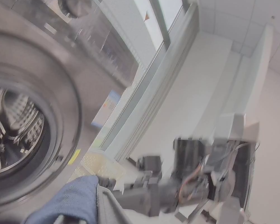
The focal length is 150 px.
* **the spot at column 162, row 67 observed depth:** 217 centimetres
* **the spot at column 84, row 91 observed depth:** 32 centimetres
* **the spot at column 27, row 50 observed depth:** 18 centimetres
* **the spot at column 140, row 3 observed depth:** 140 centimetres
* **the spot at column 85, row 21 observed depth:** 23 centimetres
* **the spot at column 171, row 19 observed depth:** 221 centimetres
